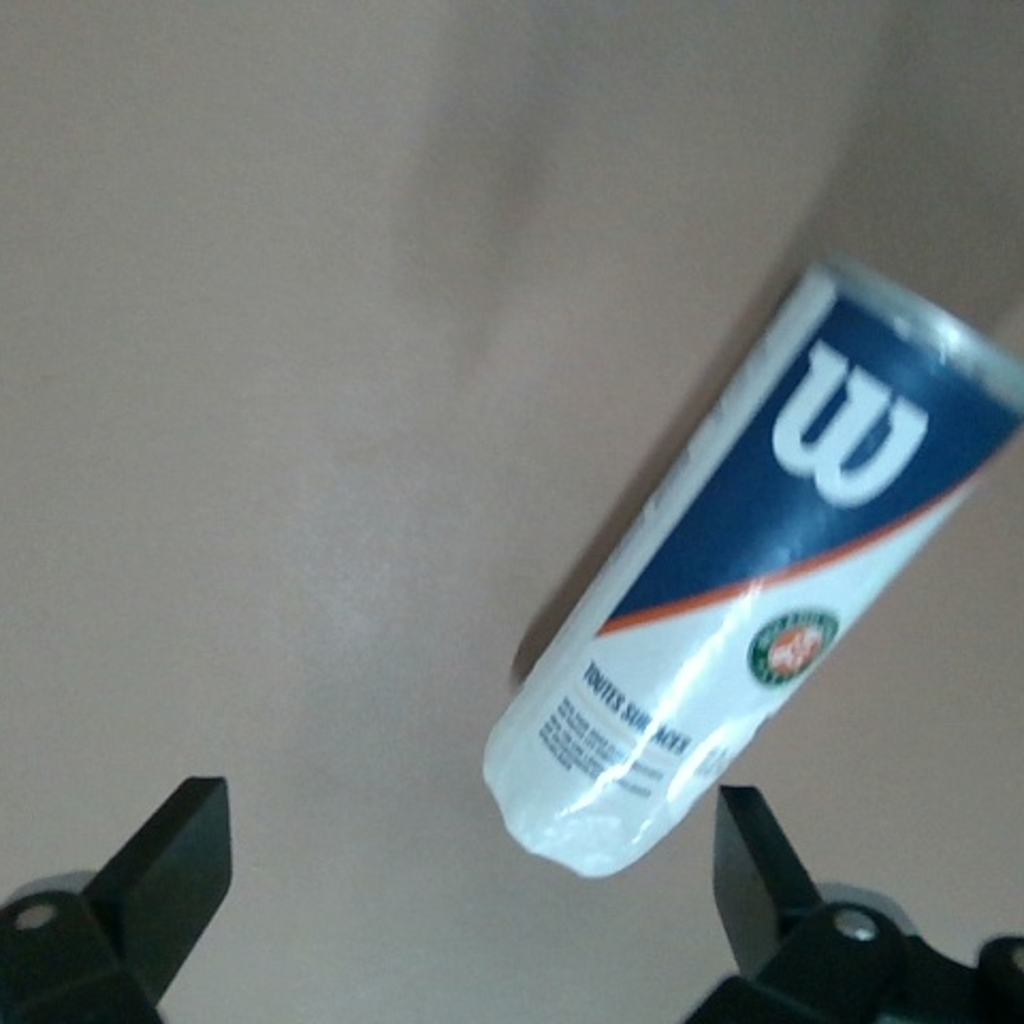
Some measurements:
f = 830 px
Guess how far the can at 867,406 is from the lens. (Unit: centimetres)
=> Measured from the camera, the can at 867,406 is 21.1 centimetres away.
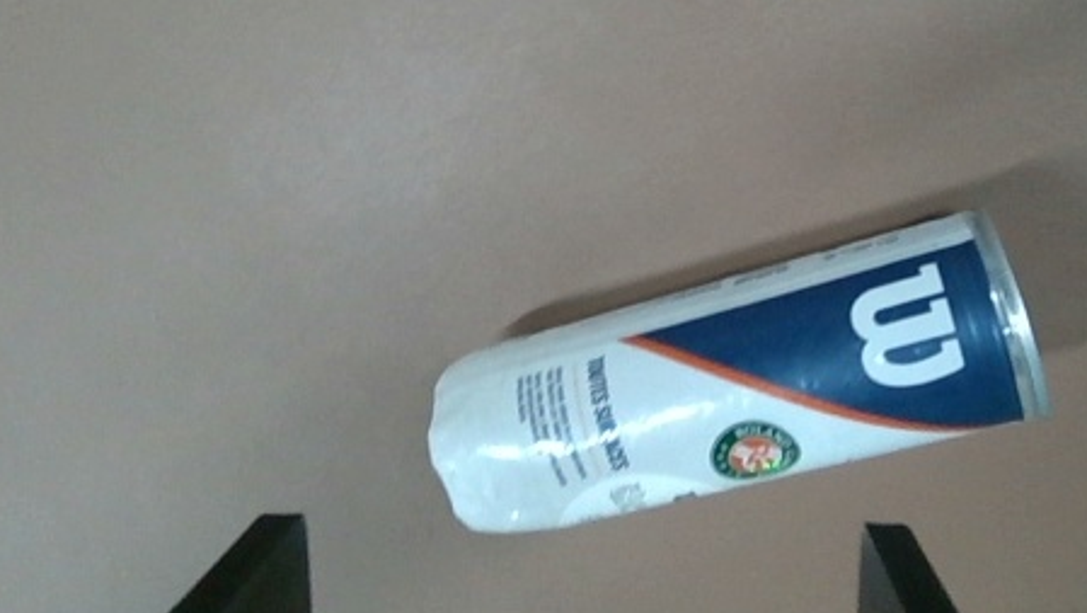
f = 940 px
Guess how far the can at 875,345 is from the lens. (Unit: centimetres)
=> Measured from the camera, the can at 875,345 is 29.9 centimetres away.
